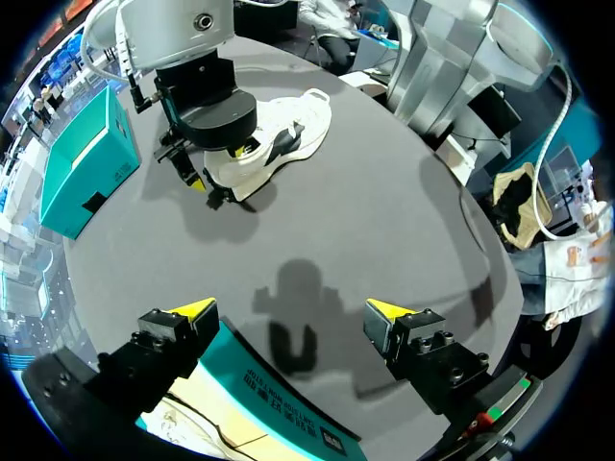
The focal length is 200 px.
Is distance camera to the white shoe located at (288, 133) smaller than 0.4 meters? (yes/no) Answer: Yes
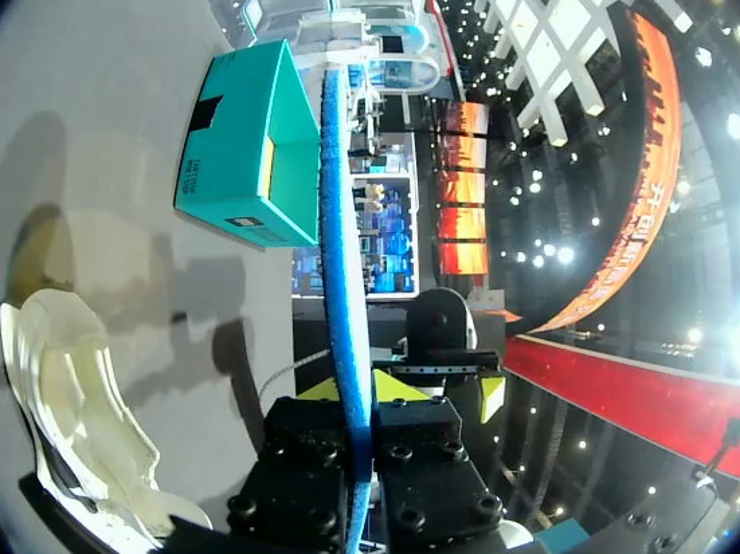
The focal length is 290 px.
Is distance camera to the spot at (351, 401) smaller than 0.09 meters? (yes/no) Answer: Yes
